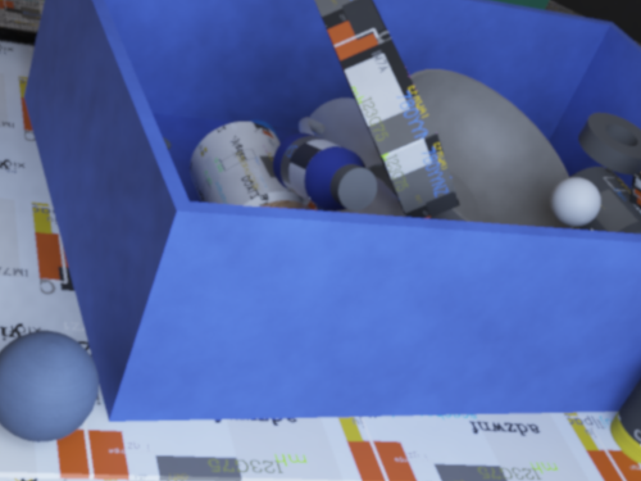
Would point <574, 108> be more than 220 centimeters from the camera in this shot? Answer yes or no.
no
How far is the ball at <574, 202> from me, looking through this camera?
approximately 86.8 centimeters
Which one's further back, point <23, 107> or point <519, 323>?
point <23, 107>
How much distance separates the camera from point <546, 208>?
approximately 93.6 centimeters
